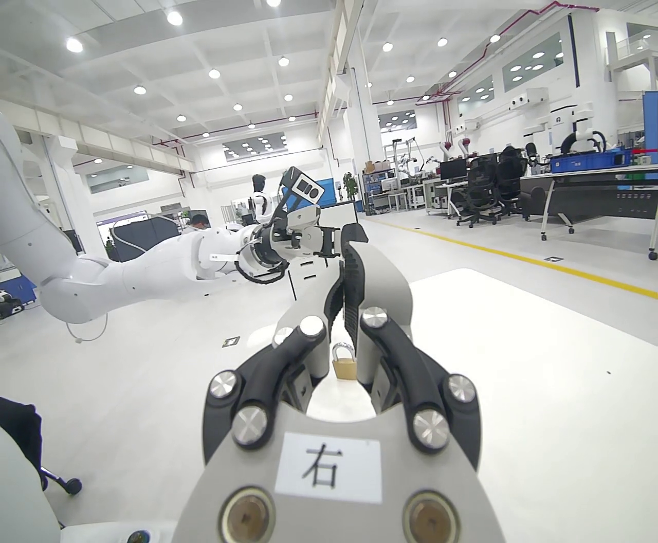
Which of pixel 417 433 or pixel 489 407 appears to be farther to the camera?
pixel 489 407

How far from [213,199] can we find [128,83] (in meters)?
2.940

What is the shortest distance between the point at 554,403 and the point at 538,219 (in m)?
4.308

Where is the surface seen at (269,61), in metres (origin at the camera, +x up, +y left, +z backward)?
(3.592, 1.102, -4.256)

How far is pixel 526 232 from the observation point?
302.8 centimetres

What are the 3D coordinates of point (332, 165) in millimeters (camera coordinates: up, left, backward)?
(2515, -60, -6451)

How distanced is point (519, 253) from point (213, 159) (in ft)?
22.134

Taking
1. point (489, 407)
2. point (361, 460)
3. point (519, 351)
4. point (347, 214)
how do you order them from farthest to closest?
point (347, 214)
point (519, 351)
point (489, 407)
point (361, 460)

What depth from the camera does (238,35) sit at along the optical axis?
11.463 ft

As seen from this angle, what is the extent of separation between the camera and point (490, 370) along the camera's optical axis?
0.321 m

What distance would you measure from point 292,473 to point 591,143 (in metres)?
4.416

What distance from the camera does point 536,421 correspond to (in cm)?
23.9

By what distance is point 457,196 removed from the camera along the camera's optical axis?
4.374m

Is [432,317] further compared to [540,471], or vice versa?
[432,317]

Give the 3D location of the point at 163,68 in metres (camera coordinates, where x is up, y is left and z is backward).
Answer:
(3.122, 2.711, -3.686)

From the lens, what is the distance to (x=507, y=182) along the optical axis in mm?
3794

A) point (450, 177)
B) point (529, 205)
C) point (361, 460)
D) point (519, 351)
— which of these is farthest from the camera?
point (450, 177)

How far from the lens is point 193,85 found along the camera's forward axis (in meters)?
4.310

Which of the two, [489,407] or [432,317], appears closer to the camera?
[489,407]

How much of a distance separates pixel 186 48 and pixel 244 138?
2747 mm

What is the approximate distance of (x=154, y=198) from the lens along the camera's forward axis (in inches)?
235.11

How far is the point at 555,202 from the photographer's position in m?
2.563

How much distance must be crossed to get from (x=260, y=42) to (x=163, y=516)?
5.296m
